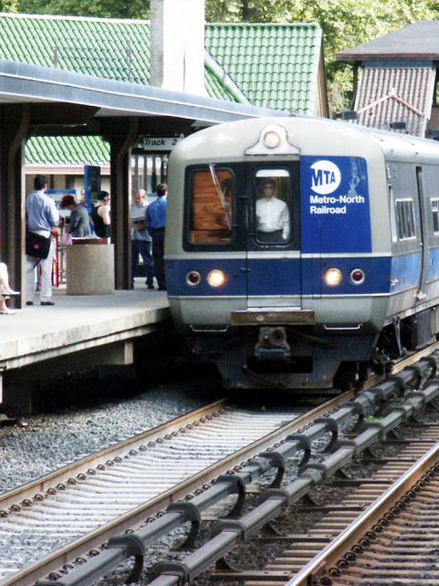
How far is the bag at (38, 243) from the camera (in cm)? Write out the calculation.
Edge pixels: (38, 233), (38, 259)
Actual size ≈ 38.0 cm
Size in the image = 259 − 233 = 26 px
Focal length ≈ 3670 px
Distance from the camera = focal length × actual size / size in the image = 3670 × 38.0 / 26 = 5363.8 cm
